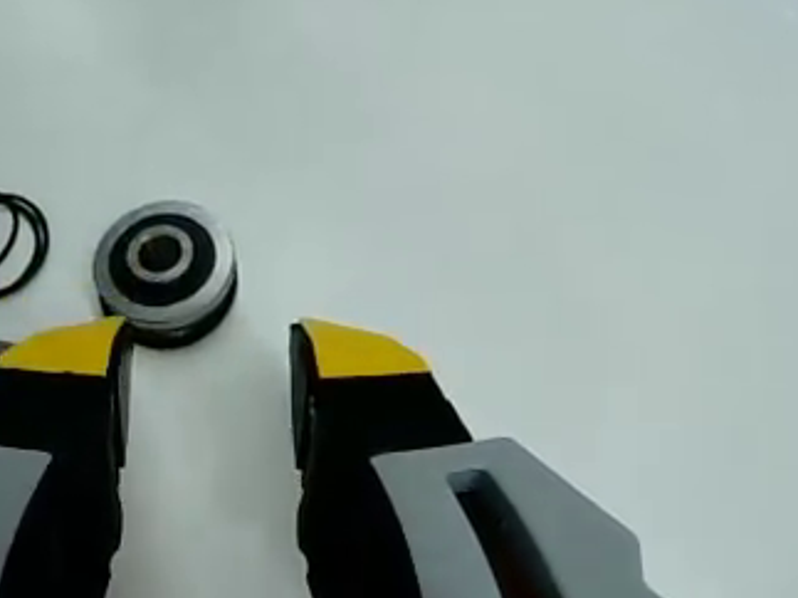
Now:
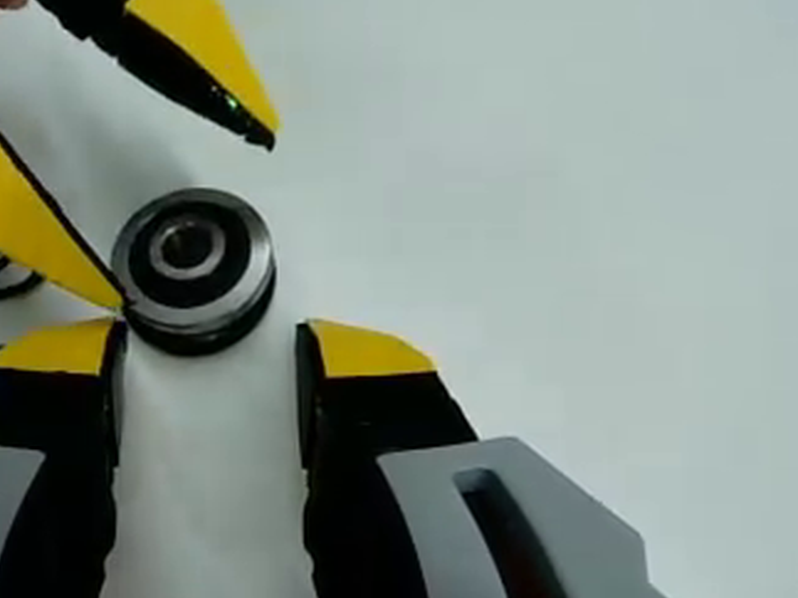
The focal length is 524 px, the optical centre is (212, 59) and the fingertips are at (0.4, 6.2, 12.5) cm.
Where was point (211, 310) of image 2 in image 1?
[181, 308]
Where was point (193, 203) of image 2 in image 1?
[165, 215]
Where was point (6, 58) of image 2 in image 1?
out of view
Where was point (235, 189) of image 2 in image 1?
[201, 196]
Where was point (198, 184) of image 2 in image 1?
[169, 194]
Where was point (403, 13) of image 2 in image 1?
[368, 36]
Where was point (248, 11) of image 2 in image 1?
[220, 29]
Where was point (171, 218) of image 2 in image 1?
[146, 228]
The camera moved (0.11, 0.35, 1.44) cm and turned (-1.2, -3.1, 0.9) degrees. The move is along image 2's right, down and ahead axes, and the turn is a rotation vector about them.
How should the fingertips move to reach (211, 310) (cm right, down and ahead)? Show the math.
In image 1: (181, 308)
Lens distortion: large, but it mostly cancels out here
Without the rotation = (181, 308) rotated by (1.2, 3.1, -0.9) degrees = (213, 295)
Disparity in y = 295 - 310 = -15 px
Pixels from centre = 295 - 59 = 236 px
Depth = (focal length * move down - pixels from centre * move ahead) / disparity = (524 * 0.35 - 236 * 1.44) / (-15) = (183.4 - 339.84) / (-15) = -156.44 / (-15) = 10.4 cm
Right of the camera ~ 0.0 cm
Down from the camera ~ 5.4 cm
From the fingertips = (right, down, depth) - fingertips = (0.0, 5.4, 10.4) - (0.4, 6.2, 12.5) = (-0.4, -0.8, -2.1) cm
Between the fingers? yes
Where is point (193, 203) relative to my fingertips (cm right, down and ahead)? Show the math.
In image 1: (165, 215)
Lens distortion: small
Without the rotation = (165, 215) rotated by (1.2, 3.1, -0.9) degrees = (196, 203)
Disparity in x = 196 - 193 = 3 px, too small to triangulate
Estimated depth ~ 13.5 cm
Right of the camera = (x - centre x) * depth / focal length = (193 - 212) * 13.5 / 524 = -0.5 cm
Down from the camera = (y - centre y) * depth / focal length = (203 - 59) * 13.5 / 524 = 3.7 cm
From the fingertips = (right, down, depth) - fingertips = (-0.5, 3.7, 13.5) - (0.4, 6.2, 12.5) = (-0.9, -2.5, 1.0) cm
Between the fingers? no
